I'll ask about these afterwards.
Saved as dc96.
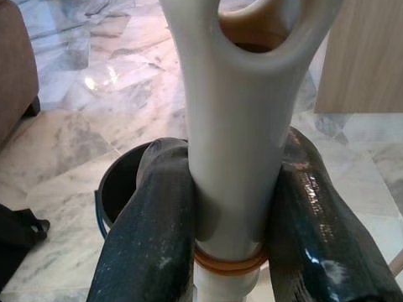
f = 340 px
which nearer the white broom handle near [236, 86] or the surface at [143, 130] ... the white broom handle near [236, 86]
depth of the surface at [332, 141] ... 122.5 centimeters
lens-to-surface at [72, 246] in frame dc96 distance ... 98.3 centimeters
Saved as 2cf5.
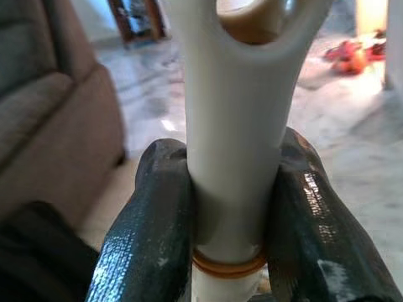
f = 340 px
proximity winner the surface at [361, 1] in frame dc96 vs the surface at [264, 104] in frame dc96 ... the surface at [264, 104] in frame dc96
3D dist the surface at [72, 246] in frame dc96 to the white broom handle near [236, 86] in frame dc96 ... 103.7 centimeters
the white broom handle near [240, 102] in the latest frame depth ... 6.1 centimeters
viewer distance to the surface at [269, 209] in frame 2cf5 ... 8.1 centimeters
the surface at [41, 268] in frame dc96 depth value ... 94.5 centimeters
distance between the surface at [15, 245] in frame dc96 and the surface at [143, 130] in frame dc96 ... 59.6 centimeters
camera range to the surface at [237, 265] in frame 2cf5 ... 9.0 centimeters
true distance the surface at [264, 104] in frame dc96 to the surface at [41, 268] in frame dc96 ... 104.5 centimeters
